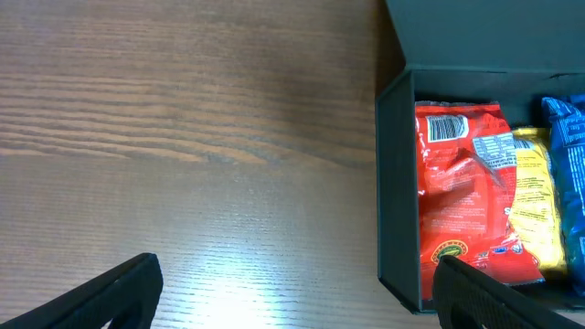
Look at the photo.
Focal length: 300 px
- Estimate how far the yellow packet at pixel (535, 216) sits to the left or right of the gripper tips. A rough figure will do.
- Right 8 inches.
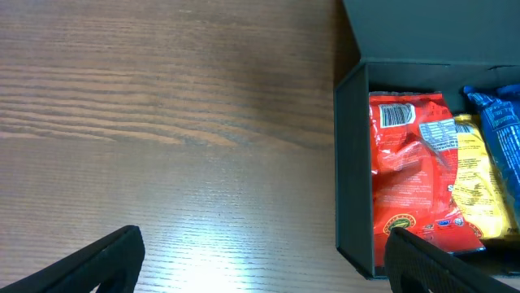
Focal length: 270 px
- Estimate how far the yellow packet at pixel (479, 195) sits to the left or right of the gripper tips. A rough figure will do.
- Right 8 inches.
